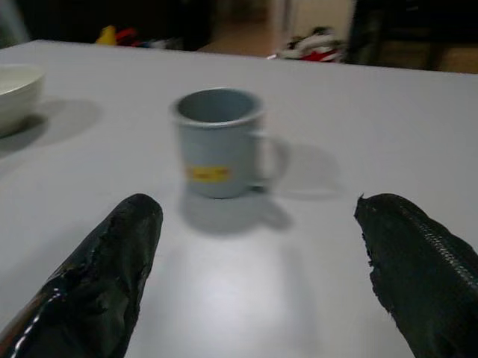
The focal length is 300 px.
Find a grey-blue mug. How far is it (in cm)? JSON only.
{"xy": [208, 130], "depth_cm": 23.4}
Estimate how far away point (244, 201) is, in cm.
27.3
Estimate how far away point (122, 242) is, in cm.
7.4
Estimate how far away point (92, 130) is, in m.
0.390
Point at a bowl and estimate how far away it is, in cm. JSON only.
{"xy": [13, 104], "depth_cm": 36.4}
